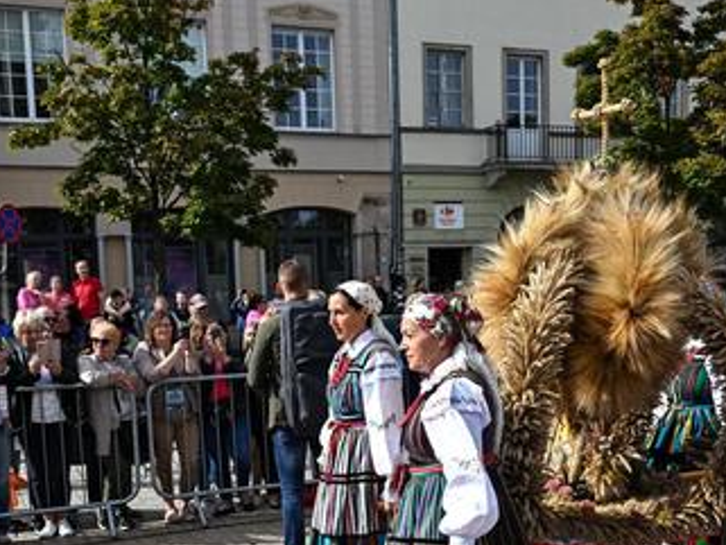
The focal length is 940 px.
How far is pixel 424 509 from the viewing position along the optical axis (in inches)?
135

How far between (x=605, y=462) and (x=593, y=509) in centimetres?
45

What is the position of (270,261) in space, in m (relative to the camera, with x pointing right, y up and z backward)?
(-2.27, 0.25, -23.28)

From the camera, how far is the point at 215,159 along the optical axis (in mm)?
15692

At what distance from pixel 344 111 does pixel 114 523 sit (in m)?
17.8

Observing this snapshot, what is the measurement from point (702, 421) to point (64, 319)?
18.6 feet

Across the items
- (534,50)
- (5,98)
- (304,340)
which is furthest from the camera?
(534,50)

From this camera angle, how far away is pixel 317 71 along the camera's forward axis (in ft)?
53.2

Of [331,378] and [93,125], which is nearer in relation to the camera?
[331,378]

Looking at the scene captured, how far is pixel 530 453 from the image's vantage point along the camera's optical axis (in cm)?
362

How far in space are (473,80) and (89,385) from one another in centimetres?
1924

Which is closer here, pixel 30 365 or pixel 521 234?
pixel 521 234

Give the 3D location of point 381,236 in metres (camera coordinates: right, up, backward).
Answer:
(0.47, 0.90, -24.31)

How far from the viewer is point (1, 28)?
21161 mm

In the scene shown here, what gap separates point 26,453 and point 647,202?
5340mm

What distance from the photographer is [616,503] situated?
3.87 m

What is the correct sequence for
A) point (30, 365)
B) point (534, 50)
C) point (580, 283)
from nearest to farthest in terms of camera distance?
1. point (580, 283)
2. point (30, 365)
3. point (534, 50)

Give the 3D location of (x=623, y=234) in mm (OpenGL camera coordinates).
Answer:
(1026, 148, -3717)

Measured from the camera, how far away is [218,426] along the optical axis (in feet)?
25.7

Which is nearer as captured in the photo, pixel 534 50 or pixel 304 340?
pixel 304 340

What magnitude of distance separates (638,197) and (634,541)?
1.40 m

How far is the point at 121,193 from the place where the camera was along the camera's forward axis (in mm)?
15794

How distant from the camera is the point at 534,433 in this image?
3.62m
